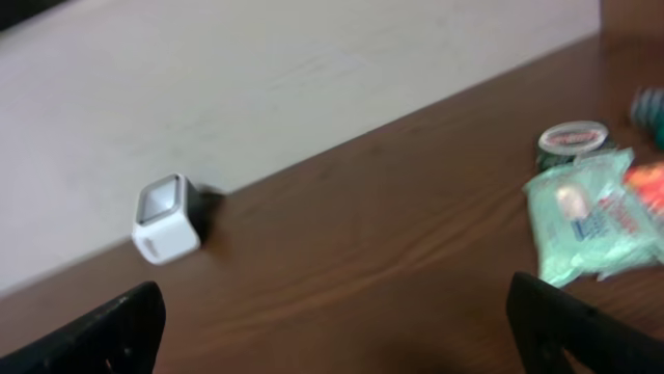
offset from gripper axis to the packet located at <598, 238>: Right by 19.2 cm, then down by 6.3 cm.
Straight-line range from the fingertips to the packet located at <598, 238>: 24.1 cm.
